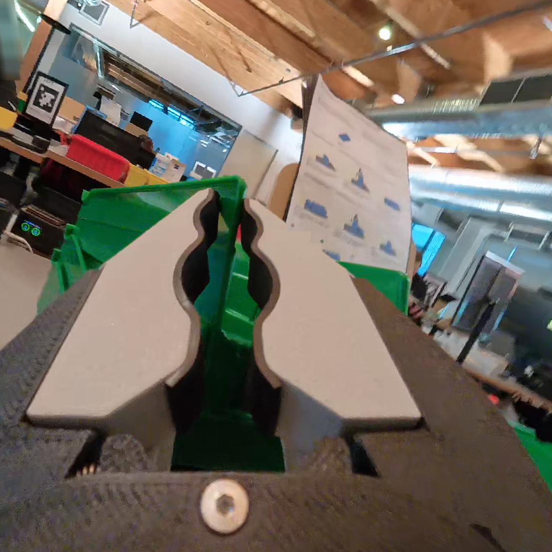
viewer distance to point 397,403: 72 millimeters
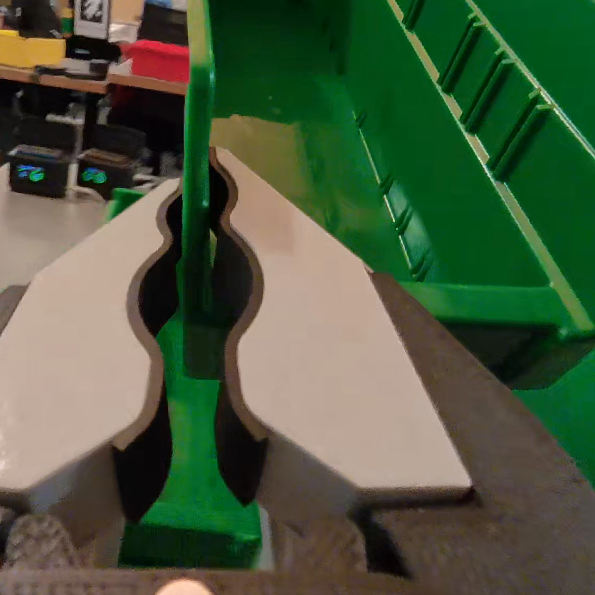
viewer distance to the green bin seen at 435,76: 218 millimeters
